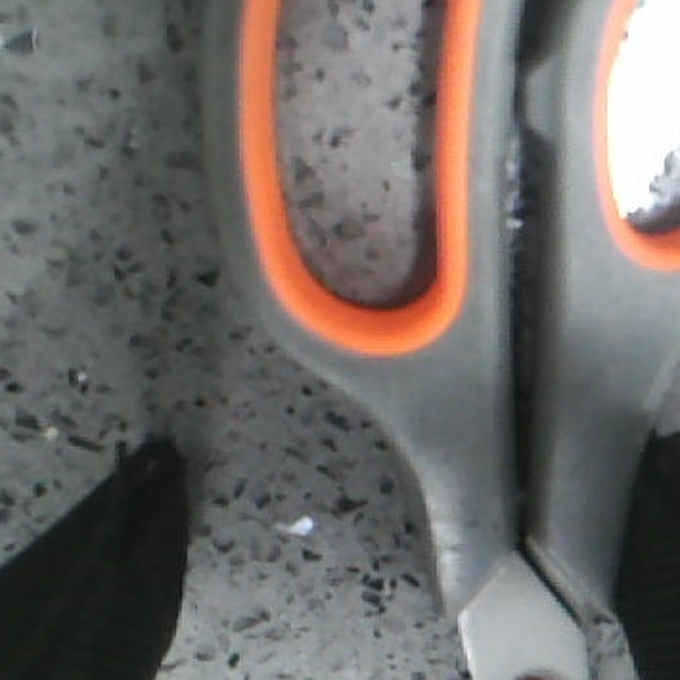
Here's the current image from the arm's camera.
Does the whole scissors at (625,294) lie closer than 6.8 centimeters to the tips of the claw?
Yes.

